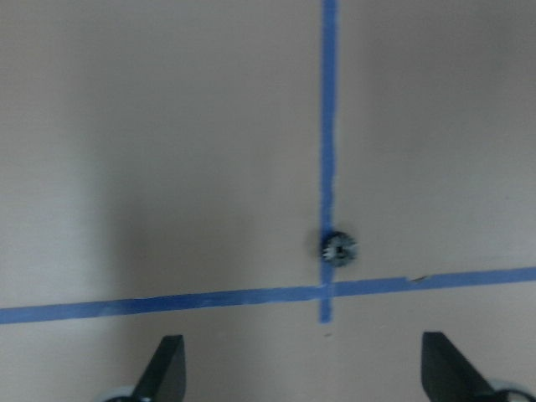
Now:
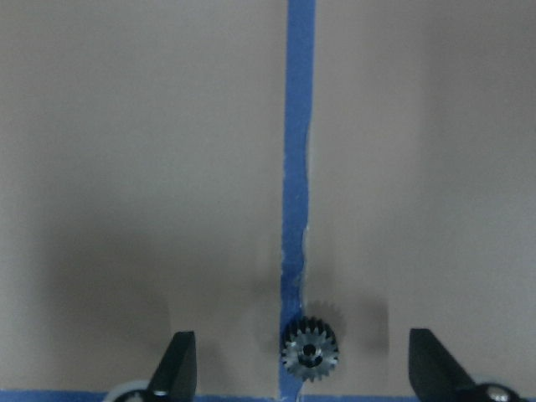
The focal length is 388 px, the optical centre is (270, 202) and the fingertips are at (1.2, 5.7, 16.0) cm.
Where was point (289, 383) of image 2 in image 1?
[326, 275]
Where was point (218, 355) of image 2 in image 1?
[281, 260]
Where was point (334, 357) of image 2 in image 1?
[354, 253]
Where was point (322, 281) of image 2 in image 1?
[345, 208]
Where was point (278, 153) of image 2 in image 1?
[316, 132]
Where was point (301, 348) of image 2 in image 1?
[335, 248]
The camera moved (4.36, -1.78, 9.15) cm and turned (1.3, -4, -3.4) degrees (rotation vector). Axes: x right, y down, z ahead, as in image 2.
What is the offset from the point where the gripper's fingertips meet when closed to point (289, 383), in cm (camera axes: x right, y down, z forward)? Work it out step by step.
Same point in image 1: (326, 275)
Lens distortion: small
Corrected for the turn = (326, 275) rotated by (-1.3, 4, 3.4) degrees = (349, 289)
Disparity in y = 289 − 383 = -94 px
Pixels from centre = 289 − 202 = 87 px
Depth = (focal length × move down − pixels from centre × move ahead) ÷ disparity = (388 × (-1.78) − 87 × 9.15) ÷ (-94) = (-690.64 − 796.05) ÷ (-94) = -1486.69 ÷ (-94) = 15.8 cm
Right of the camera = (x − centre x) × depth ÷ focal length = (289 − 270) × 15.8 ÷ 388 = 0.8 cm
Down from the camera = (y − centre y) × depth ÷ focal length = (383 − 202) × 15.8 ÷ 388 = 7.4 cm
Offset = (right, down, depth) − fingertips = (0.8, 7.4, 15.8) − (1.2, 5.7, 16.0) = (-0.4, 1.7, -0.2) cm
If I closed now, would that point be between the fingertips? maybe
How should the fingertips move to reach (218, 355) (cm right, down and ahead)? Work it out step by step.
Same point in image 1: (281, 260)
Lens distortion: small
Corrected for the turn = (281, 260) rotated by (-1.3, 4, 3.4) degrees = (305, 271)
Disparity in x = 305 − 218 = 87 px
Pixels from centre = 305 − 270 = 35 px
Depth = (focal length × move right − pixels from centre × move ahead) ÷ disparity = (388 × 4.36 − 35 × 9.15) ÷ 87 = (1691.68 − 320.25) ÷ 87 = 1371.43 ÷ 87 = 15.8 cm
Right of the camera = (x − centre x) × depth ÷ focal length = (218 − 270) × 15.8 ÷ 388 = -2.1 cm
Down from the camera = (y − centre y) × depth ÷ focal length = (355 − 202) × 15.8 ÷ 388 = 6.2 cm
Offset = (right, down, depth) − fingertips = (-2.1, 6.2, 15.8) − (1.2, 5.7, 16.0) = (-3.3, 0.5, -0.2) cm
If I closed now, would that point be between the fingertips? maybe
